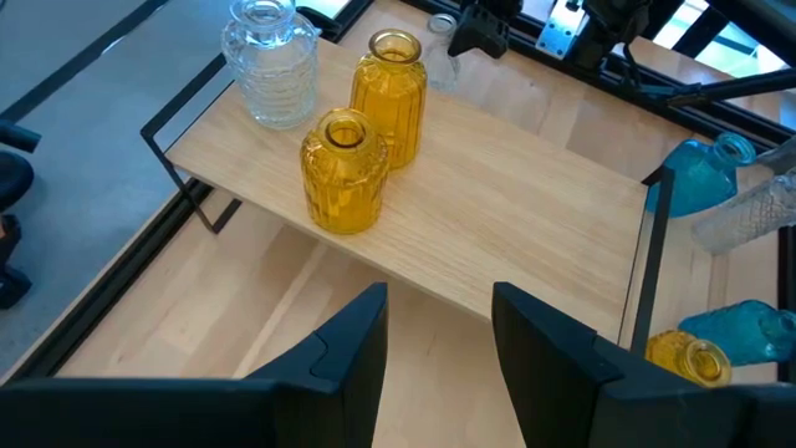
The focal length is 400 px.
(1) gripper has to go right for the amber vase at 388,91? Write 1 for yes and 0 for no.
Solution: 0
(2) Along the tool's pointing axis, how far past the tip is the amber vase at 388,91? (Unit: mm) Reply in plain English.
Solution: The gripper's remaining advance to be level with the amber vase at 388,91 is 206 millimetres.
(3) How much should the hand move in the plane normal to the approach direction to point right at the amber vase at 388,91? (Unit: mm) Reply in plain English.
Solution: Aligning the claw with the amber vase at 388,91 in the gripper's frame takes 20 millimetres to the left and 49 millimetres up.
